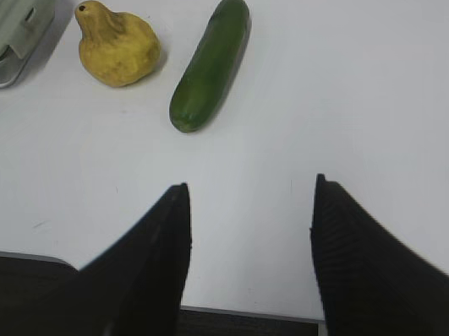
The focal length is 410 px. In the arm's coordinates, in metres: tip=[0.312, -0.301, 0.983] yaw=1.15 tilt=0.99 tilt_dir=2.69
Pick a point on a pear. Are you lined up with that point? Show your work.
Pear: at (120, 46)
Going straight down, the gripper lands at: (236, 318)
Gap right in the picture ~ -0.107 m
Gap up in the picture ~ 0.222 m
Picture right, in the arm's axes = (cos(yaw), sin(yaw)) = (cos(1.15), sin(1.15)) = (0.408, 0.913)
Picture up, in the arm's axes = (-sin(yaw), cos(yaw)) = (-0.913, 0.408)
Move = gap right * picture right + gap up * picture up = -0.107 * (0.408, 0.913) + 0.222 * (-0.913, 0.408) = (-0.246, -0.007) m
Goal = tip + move = (0.312, -0.301) + (-0.246, -0.007) = (0.066, -0.308) m
Distance to move = sqrt((-0.246)**2 + (-0.007)**2) = 0.246 m
Lined up (within 0.02 m)? 0.246 >= 0.02, so no
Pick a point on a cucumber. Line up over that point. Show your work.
Cucumber: at (200, 92)
Going straight down, the gripper lands at: (236, 318)
Gap right in the picture ~ -0.033 m
Gap up in the picture ~ 0.180 m
Picture right, in the arm's axes = (cos(yaw), sin(yaw)) = (cos(1.15), sin(1.15)) = (0.408, 0.913)
Picture up, in the arm's axes = (-sin(yaw), cos(yaw)) = (-0.913, 0.408)
Move = gap right * picture right + gap up * picture up = -0.033 * (0.408, 0.913) + 0.180 * (-0.913, 0.408) = (-0.178, 0.043) m
Goal = tip + move = (0.312, -0.301) + (-0.178, 0.043) = (0.134, -0.258) m
Distance to move = sqrt((-0.178)**2 + 0.043**2) = 0.183 m
Lined up already (within 0.02 m)? 0.183 >= 0.02, so no
